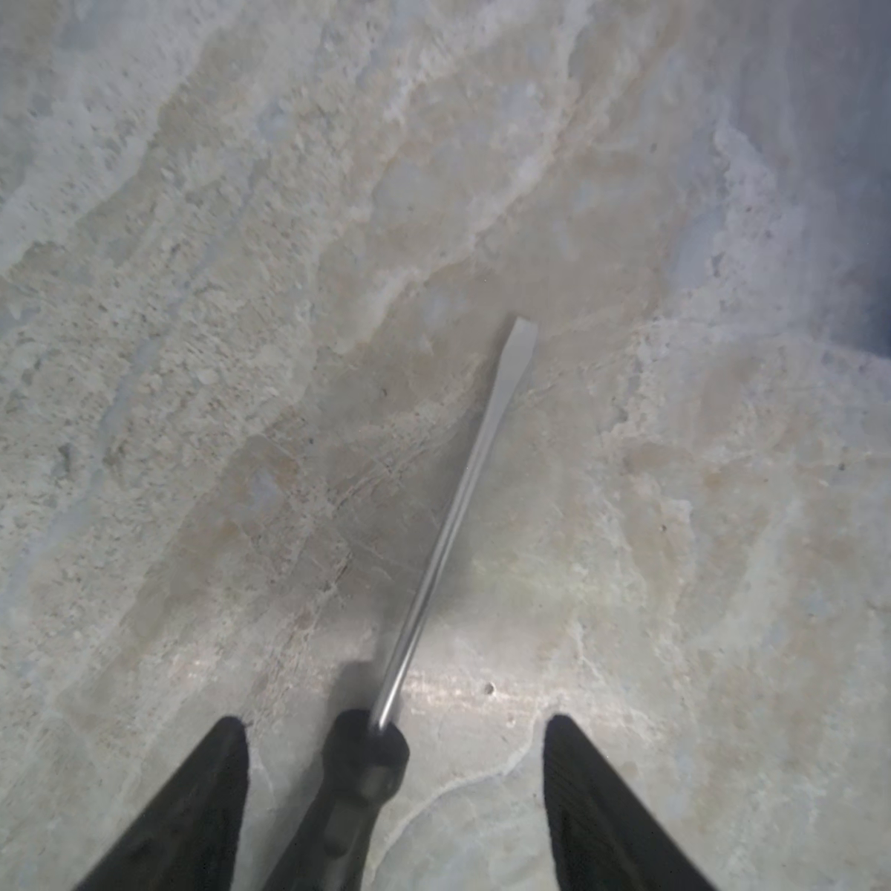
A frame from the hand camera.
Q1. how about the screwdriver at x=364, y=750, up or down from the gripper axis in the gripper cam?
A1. The answer is down.

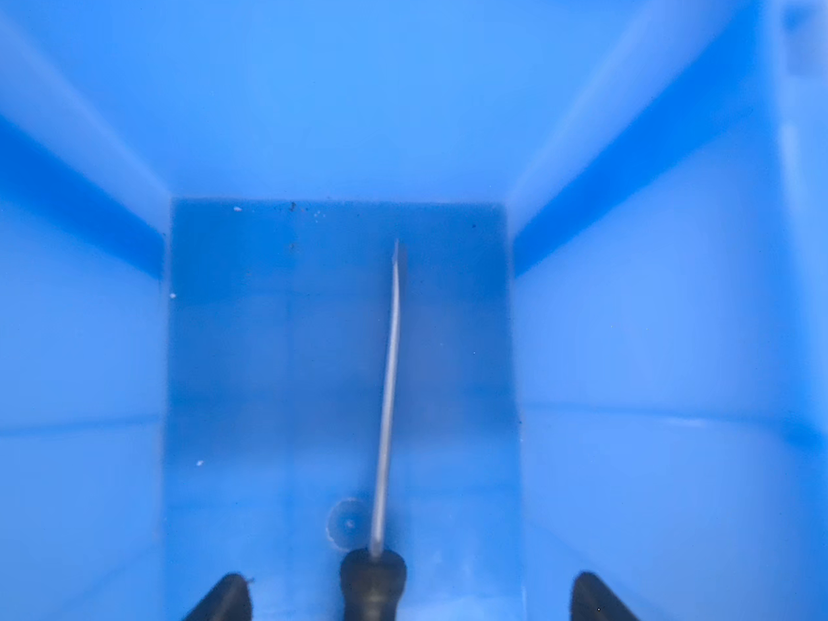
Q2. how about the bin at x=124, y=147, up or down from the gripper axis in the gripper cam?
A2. The answer is up.

